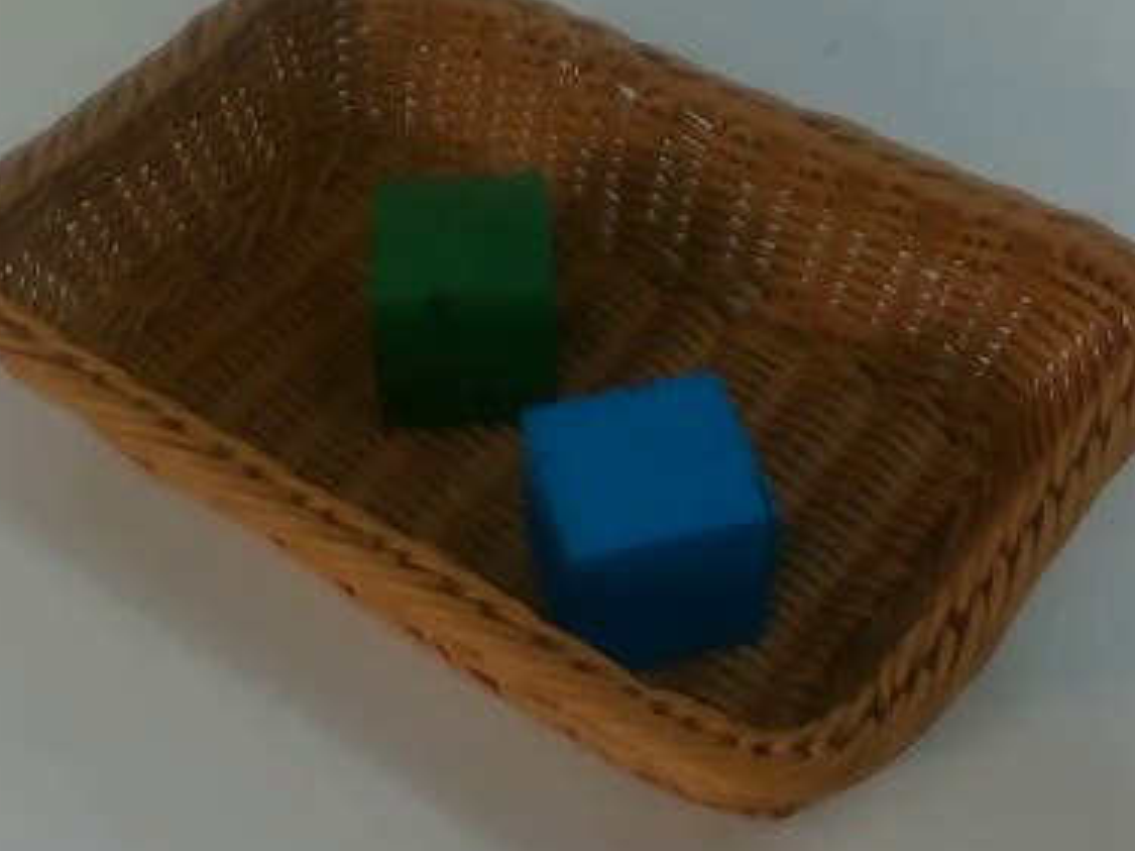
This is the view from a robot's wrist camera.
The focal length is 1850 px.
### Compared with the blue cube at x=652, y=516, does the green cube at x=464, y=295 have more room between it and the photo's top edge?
no

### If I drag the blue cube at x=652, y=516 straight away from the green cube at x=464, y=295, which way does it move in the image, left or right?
right

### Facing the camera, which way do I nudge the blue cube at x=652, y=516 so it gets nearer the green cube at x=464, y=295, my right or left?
right

